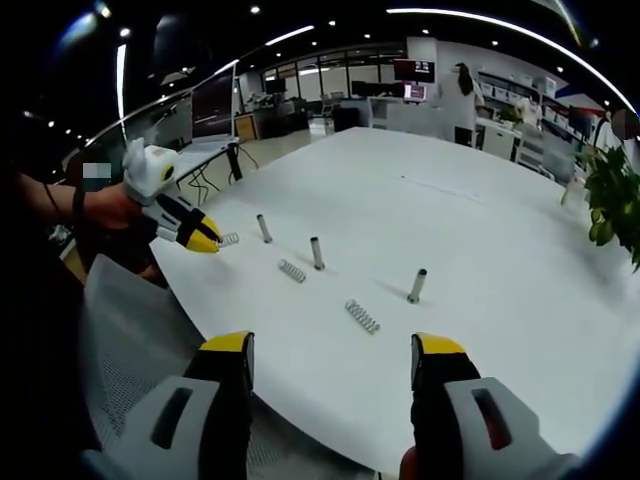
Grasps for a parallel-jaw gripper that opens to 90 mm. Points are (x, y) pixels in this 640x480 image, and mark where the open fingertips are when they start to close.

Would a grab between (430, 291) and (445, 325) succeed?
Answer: No

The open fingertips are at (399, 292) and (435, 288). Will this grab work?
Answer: Yes

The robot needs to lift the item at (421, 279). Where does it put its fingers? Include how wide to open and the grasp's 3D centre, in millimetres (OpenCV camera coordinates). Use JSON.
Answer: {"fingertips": [[411, 272], [424, 304]], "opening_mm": 52, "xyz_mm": [115, 56, 252]}

